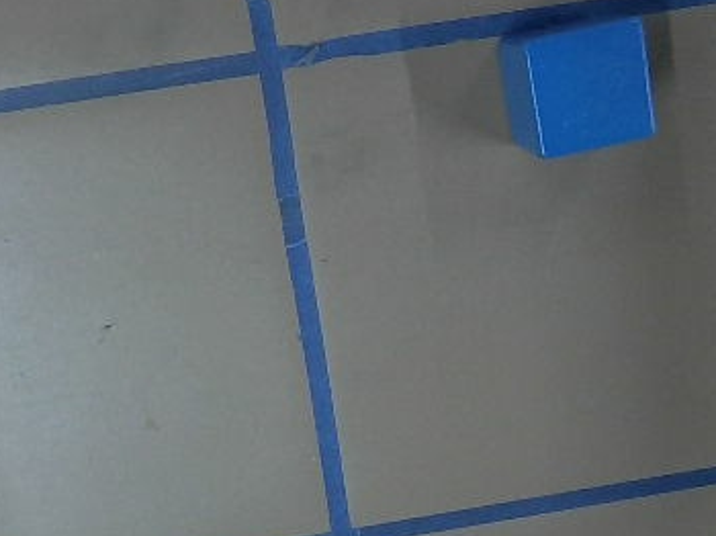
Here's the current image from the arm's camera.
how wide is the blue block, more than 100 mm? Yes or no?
No.
